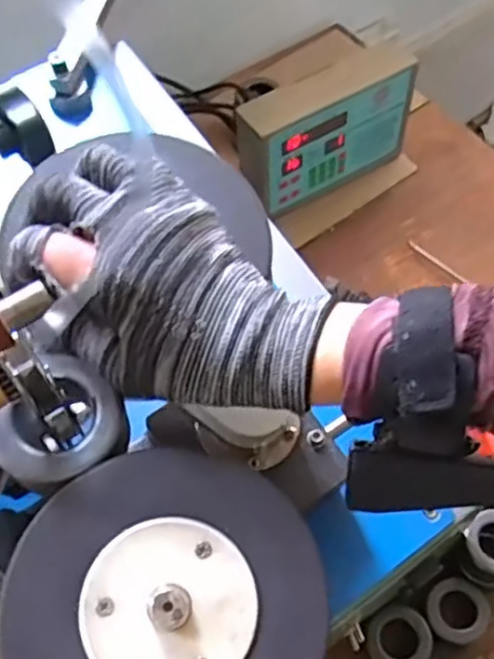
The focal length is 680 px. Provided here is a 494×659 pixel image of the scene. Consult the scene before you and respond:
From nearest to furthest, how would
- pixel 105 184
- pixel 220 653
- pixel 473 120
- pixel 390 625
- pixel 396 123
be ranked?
pixel 220 653 → pixel 105 184 → pixel 390 625 → pixel 396 123 → pixel 473 120

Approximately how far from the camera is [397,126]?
34.98 inches

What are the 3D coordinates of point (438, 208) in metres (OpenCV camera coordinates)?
(0.252, -0.159, 0.902)

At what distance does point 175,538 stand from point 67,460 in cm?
5.9

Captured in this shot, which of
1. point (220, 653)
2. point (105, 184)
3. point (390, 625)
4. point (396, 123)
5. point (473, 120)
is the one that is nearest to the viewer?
point (220, 653)

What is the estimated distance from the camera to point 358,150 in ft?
2.92

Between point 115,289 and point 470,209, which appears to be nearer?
point 115,289

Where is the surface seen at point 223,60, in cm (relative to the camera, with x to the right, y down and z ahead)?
(-3.7, -43.6, 113.6)

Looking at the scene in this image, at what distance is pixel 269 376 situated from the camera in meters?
0.28

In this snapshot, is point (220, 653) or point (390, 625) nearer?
point (220, 653)

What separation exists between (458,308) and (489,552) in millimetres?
475

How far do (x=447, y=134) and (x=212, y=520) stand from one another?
80.8 centimetres

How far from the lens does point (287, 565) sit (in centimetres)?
28.3

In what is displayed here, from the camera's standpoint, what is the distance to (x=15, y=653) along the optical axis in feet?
0.84

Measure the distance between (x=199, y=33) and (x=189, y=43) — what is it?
0.073 feet

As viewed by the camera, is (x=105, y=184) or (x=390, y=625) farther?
(x=390, y=625)

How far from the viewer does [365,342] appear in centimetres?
27.0

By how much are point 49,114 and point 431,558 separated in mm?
520

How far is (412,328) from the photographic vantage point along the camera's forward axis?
0.26 metres

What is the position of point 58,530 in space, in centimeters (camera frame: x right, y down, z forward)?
(-7.9, 8.4, 28.1)

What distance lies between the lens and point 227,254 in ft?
1.00

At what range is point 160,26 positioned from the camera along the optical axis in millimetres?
1057

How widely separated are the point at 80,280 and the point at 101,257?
0.01 m
